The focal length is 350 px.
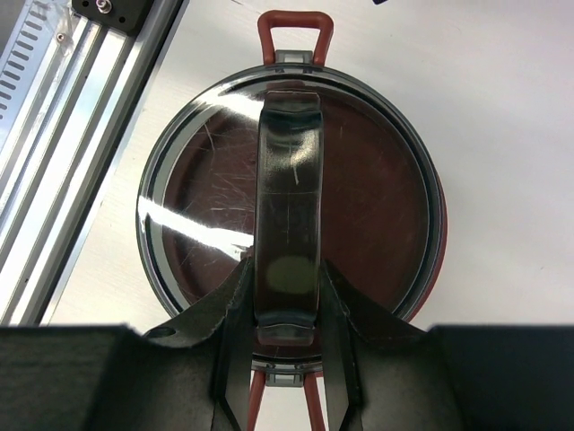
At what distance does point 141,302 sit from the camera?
1.144ft

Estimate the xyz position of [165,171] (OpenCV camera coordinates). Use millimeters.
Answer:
(-59, -22, 166)

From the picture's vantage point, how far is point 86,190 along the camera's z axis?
35.2 cm

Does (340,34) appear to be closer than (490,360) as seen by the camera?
No

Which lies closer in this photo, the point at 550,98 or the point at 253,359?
the point at 253,359

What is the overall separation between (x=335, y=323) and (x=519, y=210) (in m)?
0.334

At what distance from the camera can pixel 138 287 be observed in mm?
349

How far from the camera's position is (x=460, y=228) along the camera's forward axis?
339mm

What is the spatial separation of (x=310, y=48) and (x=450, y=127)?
0.158 metres

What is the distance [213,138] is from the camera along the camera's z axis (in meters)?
0.165

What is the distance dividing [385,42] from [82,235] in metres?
0.357

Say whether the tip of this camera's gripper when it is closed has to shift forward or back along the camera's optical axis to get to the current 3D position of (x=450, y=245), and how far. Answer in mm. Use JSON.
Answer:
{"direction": "forward", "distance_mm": 190}

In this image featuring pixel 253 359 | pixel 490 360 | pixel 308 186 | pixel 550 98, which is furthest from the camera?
pixel 550 98

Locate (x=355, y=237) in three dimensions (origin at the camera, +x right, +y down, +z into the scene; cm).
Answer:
(3.1, 0.9, 16.8)

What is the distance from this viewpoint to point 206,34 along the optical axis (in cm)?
34.8

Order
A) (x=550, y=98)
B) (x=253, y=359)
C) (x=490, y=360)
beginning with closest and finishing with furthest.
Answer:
(x=490, y=360) → (x=253, y=359) → (x=550, y=98)

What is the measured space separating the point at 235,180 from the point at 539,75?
341 mm

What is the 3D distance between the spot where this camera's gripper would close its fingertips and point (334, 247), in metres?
0.031

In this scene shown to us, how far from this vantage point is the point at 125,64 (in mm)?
349

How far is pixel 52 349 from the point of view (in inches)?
1.29

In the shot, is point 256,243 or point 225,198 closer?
point 256,243

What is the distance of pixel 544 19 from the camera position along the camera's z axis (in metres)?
0.338

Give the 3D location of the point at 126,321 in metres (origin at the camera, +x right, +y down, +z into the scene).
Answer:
(-0.164, 0.102, 0.349)

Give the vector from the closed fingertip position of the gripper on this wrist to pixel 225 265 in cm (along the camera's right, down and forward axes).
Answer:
(-2.9, 0.2, 1.8)

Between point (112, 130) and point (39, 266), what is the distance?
156 millimetres

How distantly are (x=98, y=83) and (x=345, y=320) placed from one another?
376 millimetres

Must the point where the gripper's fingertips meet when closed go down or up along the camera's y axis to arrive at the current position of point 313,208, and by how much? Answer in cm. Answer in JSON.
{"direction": "up", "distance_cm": 2.3}
